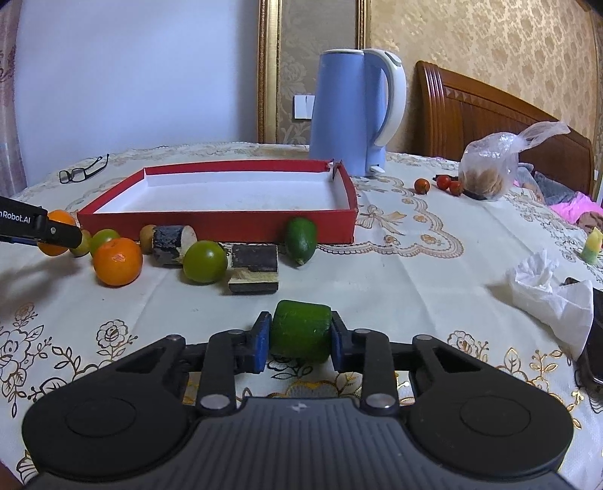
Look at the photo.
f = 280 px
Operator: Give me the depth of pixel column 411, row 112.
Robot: 101.2 cm
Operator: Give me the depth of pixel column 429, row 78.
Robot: 89.6 cm
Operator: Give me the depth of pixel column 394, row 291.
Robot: 21.1 cm
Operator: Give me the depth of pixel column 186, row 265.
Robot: 20.8 cm
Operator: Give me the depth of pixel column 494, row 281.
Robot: 22.1 cm
